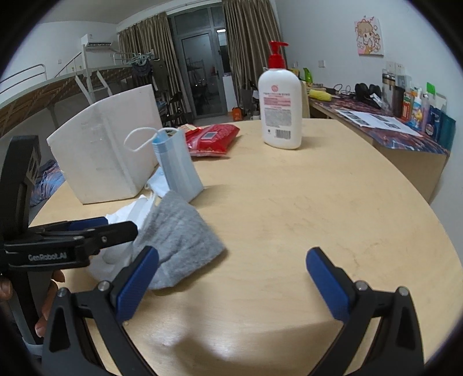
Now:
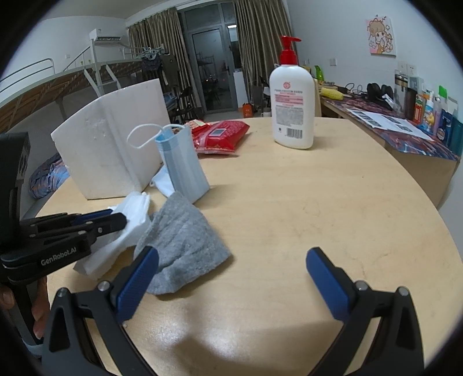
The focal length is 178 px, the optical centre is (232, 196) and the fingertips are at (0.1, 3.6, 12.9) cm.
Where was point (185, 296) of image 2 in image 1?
[183, 290]
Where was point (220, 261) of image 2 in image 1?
[216, 254]
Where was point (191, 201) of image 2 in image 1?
[186, 200]
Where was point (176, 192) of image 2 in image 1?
[171, 191]
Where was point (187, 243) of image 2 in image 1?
[184, 238]
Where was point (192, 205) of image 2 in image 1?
[187, 203]
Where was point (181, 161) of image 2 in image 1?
[176, 162]
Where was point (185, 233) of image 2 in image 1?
[181, 229]
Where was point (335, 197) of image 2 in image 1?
[325, 193]
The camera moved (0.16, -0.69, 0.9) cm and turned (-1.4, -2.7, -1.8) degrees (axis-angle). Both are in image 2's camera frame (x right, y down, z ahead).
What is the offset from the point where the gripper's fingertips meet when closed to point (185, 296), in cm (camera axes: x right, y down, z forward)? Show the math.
Same point in image 1: (183, 290)
Lens distortion: too large to triangulate
Depth ~ 12.7 cm
Right of the camera ~ -3.8 cm
Down from the camera ~ 8.3 cm
Offset = (right, down, depth) - fingertips = (-3.8, 8.3, 12.7) - (0.1, 3.6, 12.9) = (-3.9, 4.7, -0.2) cm
Between the fingers? no
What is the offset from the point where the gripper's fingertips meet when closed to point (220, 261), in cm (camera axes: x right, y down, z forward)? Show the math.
Same point in image 1: (216, 254)
Lens distortion: too large to triangulate
Depth ~ 13.8 cm
Right of the camera ~ -0.9 cm
Down from the camera ~ 5.2 cm
Offset = (right, down, depth) - fingertips = (-0.9, 5.2, 13.8) - (0.1, 3.6, 12.9) = (-1.0, 1.6, 0.9) cm
Between the fingers? maybe
